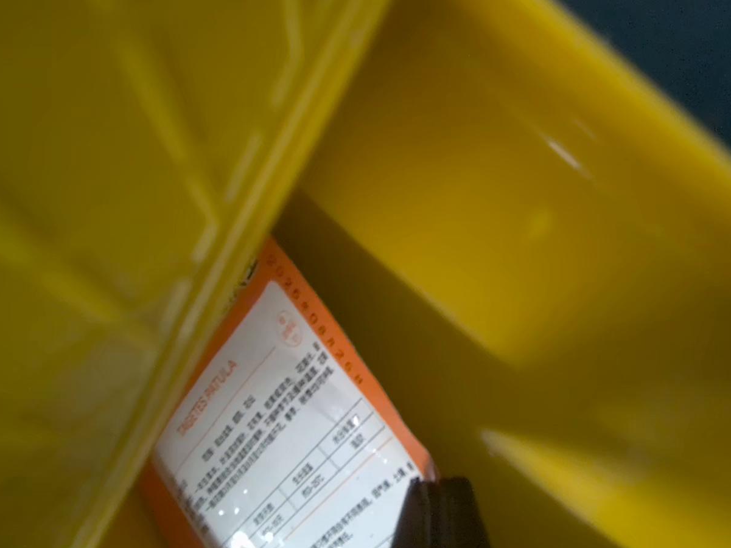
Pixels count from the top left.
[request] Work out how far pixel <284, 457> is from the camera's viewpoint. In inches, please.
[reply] 4.4 inches
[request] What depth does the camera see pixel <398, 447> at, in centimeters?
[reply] 9.6 centimeters
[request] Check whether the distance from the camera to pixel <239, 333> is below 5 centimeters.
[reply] no
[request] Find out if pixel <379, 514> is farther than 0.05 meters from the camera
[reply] yes
